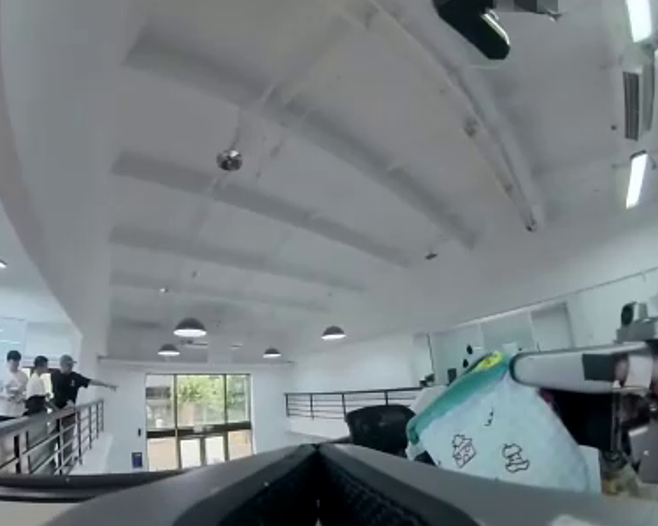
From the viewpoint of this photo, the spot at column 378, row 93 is 2.38 meters away.
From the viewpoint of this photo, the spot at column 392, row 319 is 5.97 meters away.
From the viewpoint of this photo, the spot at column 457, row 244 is 5.23 meters away.
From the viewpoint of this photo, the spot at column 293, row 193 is 3.72 meters away.
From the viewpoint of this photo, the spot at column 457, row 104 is 2.20 meters away.
